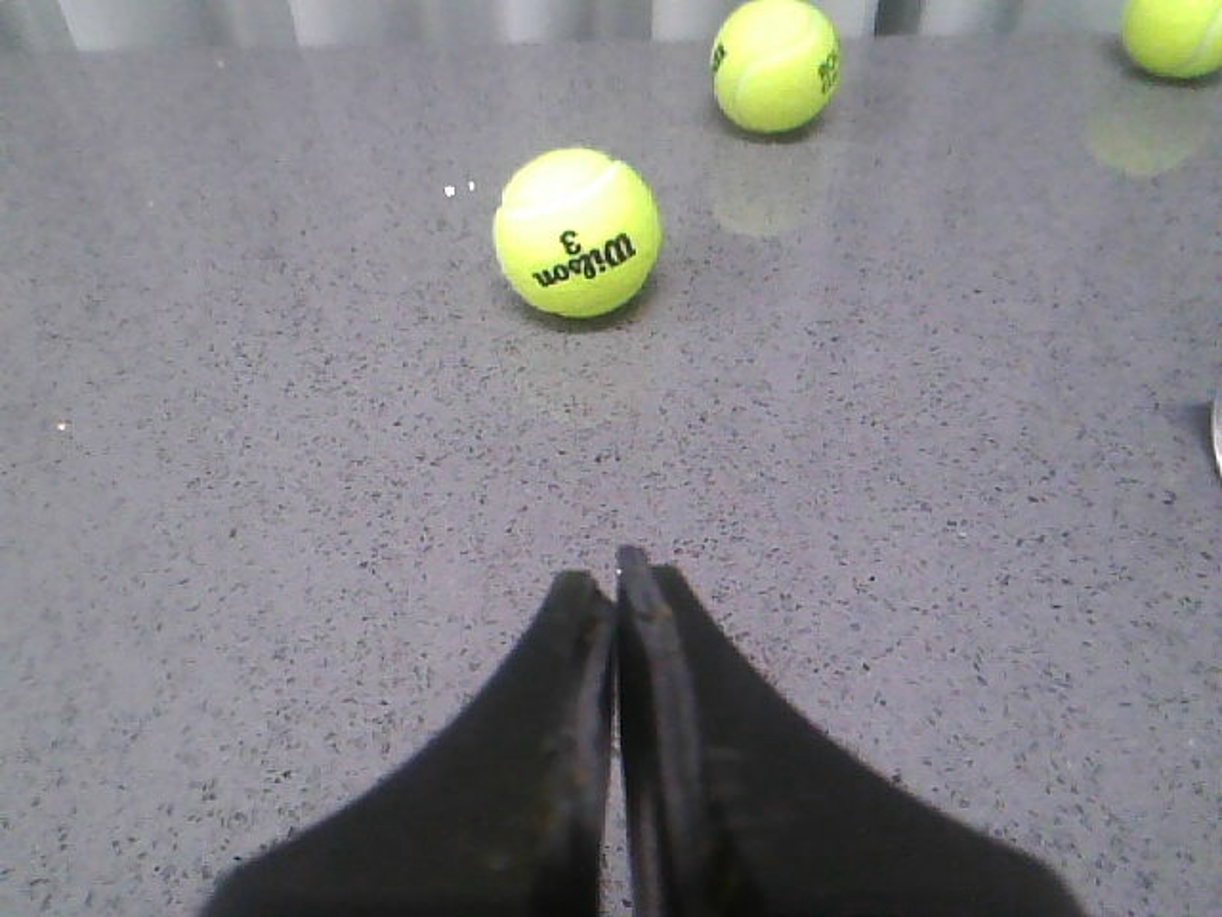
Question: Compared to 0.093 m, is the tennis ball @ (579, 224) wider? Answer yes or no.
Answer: No

